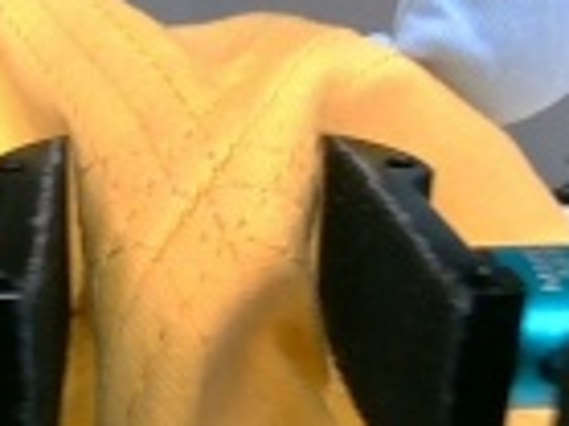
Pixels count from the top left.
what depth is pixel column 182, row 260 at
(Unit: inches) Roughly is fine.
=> About 3 inches.
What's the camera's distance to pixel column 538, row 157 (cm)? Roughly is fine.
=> Looks like 169 centimetres.
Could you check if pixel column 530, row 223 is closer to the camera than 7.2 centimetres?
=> no
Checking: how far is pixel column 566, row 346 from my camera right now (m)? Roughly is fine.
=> It's about 0.07 metres away.
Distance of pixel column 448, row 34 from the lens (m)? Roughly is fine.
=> Maybe 0.11 metres.
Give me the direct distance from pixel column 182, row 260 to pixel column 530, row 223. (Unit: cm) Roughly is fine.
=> Just about 5 centimetres.
